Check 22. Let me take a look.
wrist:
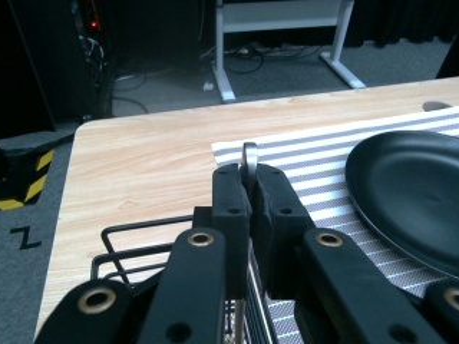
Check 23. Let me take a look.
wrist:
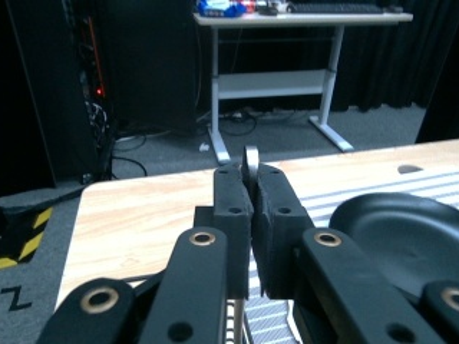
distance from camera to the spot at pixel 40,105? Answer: 1.2 metres
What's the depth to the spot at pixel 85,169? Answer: 1.5 metres
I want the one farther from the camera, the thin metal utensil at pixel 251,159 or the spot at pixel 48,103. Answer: the spot at pixel 48,103
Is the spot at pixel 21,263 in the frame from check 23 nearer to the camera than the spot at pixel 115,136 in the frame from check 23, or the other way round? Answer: the spot at pixel 21,263 in the frame from check 23
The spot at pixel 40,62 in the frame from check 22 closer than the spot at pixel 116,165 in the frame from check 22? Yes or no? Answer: no
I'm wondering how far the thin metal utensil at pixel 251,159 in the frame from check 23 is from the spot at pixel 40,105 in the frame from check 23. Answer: 1.4 metres
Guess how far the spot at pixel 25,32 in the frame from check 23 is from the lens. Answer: 1.1 metres
